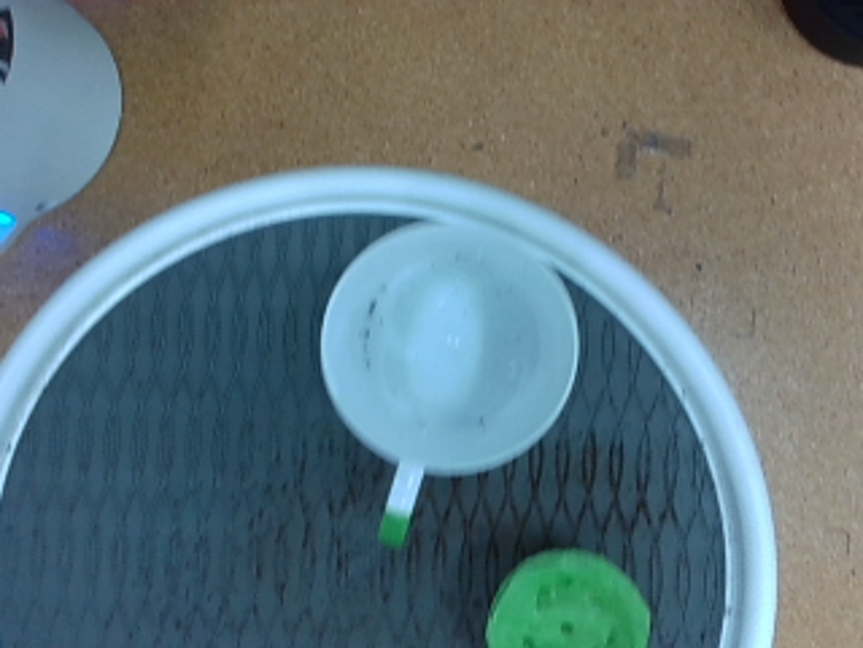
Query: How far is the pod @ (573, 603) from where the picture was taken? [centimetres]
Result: 27 cm
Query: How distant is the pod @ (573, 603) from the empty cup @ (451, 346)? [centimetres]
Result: 10 cm
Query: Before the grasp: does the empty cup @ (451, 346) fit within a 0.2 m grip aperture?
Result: yes
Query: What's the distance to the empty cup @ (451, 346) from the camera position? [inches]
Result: 12 in
